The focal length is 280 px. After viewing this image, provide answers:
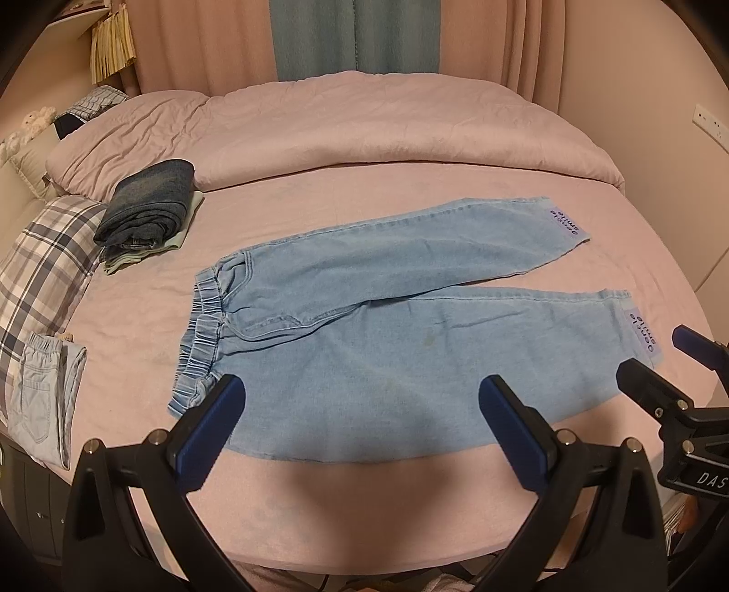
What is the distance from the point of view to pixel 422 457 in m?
0.230

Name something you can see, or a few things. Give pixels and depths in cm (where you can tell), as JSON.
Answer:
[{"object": "plaid pillow", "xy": [41, 269]}, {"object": "pink duvet", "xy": [365, 128], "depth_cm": 54.2}]

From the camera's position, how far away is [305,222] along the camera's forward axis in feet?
1.506

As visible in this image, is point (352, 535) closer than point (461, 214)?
Yes

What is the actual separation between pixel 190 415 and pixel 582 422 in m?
0.359

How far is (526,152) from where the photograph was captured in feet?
1.752

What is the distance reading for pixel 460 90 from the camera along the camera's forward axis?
813 mm

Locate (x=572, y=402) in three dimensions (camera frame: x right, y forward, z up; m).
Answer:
(0.243, 0.242, -0.121)

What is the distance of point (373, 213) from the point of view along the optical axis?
46.3 cm

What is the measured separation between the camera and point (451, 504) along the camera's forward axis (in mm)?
198

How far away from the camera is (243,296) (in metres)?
0.351

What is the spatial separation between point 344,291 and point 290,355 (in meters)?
0.103

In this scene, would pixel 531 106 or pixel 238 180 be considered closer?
pixel 238 180

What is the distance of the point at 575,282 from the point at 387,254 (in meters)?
0.303

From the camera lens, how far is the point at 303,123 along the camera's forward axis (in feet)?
1.978

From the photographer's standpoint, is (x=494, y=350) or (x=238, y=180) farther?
(x=238, y=180)

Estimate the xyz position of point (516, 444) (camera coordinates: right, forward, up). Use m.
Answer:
(0.052, 0.075, -0.049)

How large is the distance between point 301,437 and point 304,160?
532 mm
